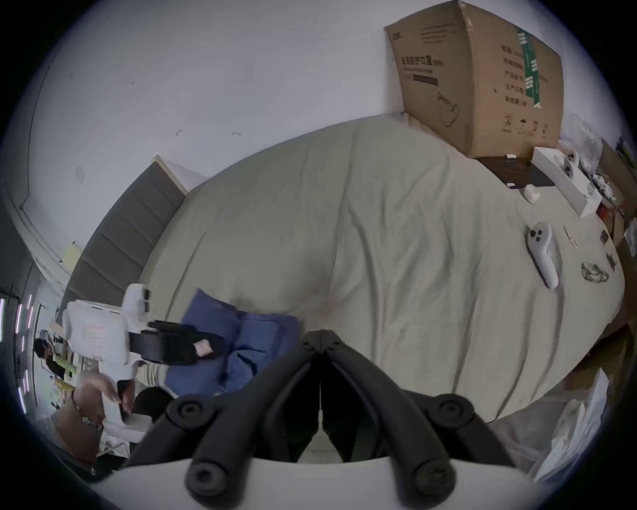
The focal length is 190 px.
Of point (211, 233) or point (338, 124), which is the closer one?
point (211, 233)

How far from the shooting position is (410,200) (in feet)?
1.208

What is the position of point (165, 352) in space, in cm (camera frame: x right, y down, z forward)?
(-16.7, 10.7, 14.3)

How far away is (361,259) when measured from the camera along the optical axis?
12.83 inches

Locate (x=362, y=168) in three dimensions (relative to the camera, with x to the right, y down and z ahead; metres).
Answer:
(0.127, -0.249, 0.494)

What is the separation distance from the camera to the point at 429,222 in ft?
1.055

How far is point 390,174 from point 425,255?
0.258m

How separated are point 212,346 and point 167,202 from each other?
1.195 meters

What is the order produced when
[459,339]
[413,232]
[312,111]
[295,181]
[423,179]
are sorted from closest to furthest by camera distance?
[459,339] < [413,232] < [423,179] < [295,181] < [312,111]

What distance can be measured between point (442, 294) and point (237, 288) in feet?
1.283

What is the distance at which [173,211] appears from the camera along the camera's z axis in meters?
0.971

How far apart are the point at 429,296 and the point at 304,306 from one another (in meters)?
0.201

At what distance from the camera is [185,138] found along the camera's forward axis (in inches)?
32.16

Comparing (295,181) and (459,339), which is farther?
(295,181)

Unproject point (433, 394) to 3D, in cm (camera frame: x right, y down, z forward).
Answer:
(15.1, 18.2, 17.1)

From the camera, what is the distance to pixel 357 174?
482 millimetres

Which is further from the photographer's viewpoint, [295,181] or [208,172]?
[208,172]

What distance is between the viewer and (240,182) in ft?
2.463

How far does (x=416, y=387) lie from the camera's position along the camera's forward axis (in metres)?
0.185

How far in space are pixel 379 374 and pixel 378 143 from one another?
68.5 centimetres

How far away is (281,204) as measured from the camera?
0.514m

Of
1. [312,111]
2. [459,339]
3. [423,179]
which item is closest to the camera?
[459,339]

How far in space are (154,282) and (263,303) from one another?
1.953 feet
